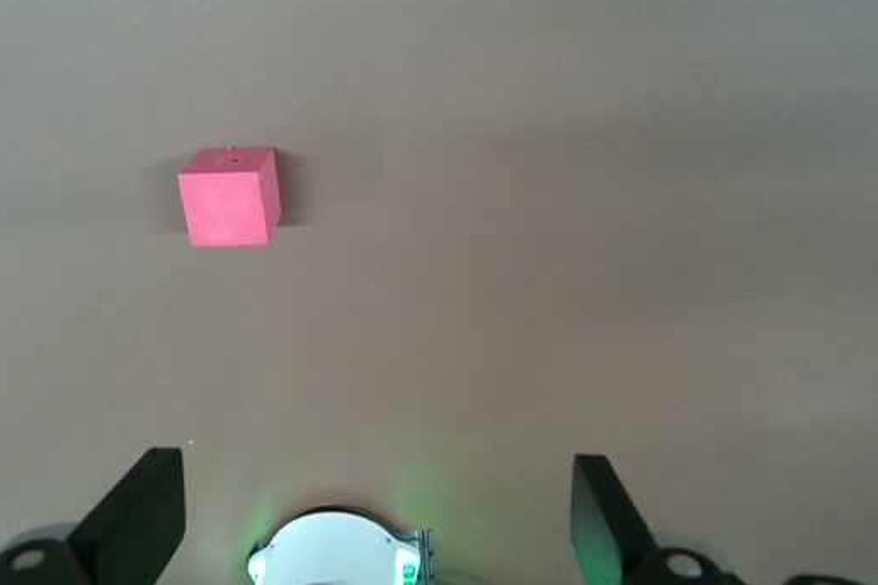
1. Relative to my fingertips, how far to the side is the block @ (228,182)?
131mm to the left.
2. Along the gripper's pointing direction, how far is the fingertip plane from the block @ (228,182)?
~327mm.
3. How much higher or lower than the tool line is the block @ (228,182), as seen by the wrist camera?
77mm up.
